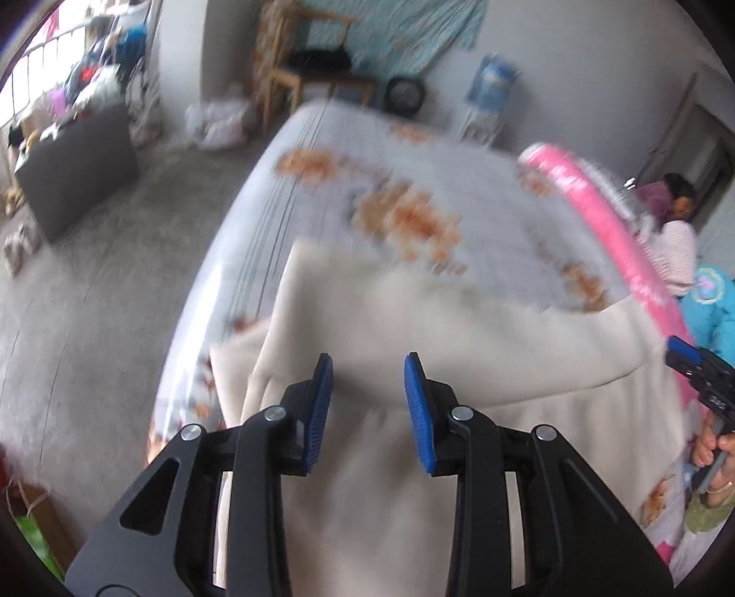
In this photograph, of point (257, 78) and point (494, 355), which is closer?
point (494, 355)

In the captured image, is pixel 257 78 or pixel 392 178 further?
pixel 257 78

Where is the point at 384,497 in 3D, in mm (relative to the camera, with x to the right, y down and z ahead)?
(7, 94, 104)

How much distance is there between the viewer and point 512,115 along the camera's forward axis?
148.2cm

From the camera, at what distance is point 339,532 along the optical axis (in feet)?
0.287

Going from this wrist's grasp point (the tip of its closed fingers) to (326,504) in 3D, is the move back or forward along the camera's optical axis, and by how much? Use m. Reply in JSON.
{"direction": "back", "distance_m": 0.034}

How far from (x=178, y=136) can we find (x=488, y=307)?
5.524 feet

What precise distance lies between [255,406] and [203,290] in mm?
104

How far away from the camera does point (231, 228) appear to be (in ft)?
0.715

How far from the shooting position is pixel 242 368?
0.128 meters

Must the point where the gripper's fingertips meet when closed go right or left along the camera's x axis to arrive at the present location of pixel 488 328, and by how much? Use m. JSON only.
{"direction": "right", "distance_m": 0.074}

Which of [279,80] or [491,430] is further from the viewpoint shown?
[279,80]

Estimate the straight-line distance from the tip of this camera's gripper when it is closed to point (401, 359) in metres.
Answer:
0.024

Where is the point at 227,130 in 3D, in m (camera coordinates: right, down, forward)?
(-0.657, -0.753, 1.028)

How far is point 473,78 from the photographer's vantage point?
135.1 cm

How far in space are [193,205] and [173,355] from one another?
0.934 m

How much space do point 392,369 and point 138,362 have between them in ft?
2.312

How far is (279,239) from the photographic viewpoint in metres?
0.212

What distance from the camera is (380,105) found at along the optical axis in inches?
58.20

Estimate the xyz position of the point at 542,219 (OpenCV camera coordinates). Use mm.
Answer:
(278, -117, 380)

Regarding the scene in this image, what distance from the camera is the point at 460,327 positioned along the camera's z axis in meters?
0.162

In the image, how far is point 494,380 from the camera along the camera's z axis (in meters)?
0.141

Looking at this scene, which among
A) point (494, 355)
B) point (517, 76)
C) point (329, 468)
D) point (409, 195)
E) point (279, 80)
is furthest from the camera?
point (517, 76)

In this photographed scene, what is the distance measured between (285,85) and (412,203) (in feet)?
4.621

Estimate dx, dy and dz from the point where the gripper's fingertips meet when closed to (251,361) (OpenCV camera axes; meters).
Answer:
(-0.060, 0.000, 0.002)

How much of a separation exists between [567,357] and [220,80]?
1.746 m

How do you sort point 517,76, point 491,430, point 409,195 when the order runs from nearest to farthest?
1. point 491,430
2. point 409,195
3. point 517,76
